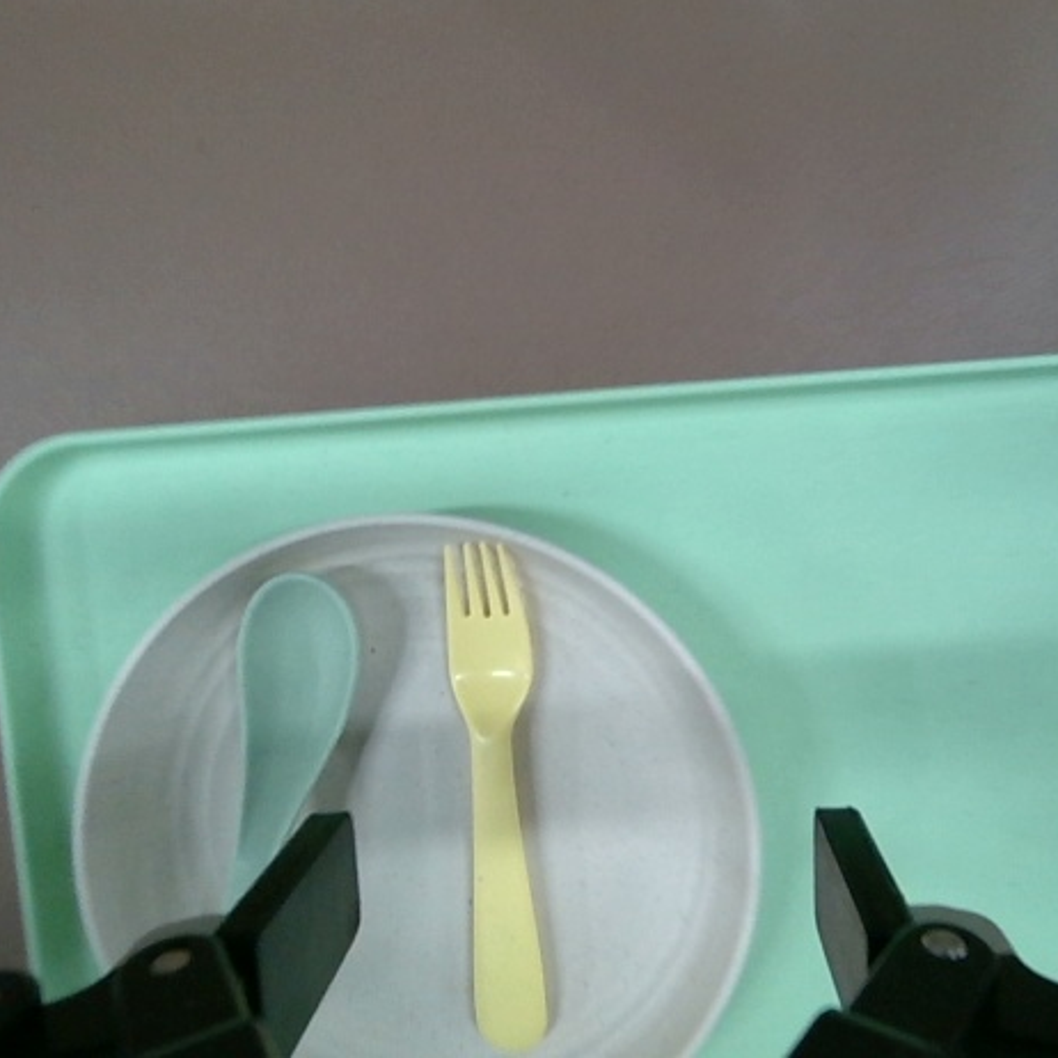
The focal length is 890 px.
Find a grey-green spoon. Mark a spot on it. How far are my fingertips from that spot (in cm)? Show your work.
Where the fingertips would meet: pixel (586, 834), depth ≈ 16.4 cm
Grey-green spoon: pixel (289, 706), depth ≈ 27.3 cm
Forward = object depth - fingertip depth = 27.3 - 16.4 = 10.9 cm
Right of the fingertips ≈ -9.9 cm
Down from the fingertips ≈ 0.0 cm
Total distance = √(forward² + right² + down²) = √(10.9² + (-9.9)² + 0.0²) = 14.7 cm
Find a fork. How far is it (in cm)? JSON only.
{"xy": [493, 786], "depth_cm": 27.1}
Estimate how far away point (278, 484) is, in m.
0.276
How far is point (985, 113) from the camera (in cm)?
26.6
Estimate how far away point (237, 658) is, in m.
0.267
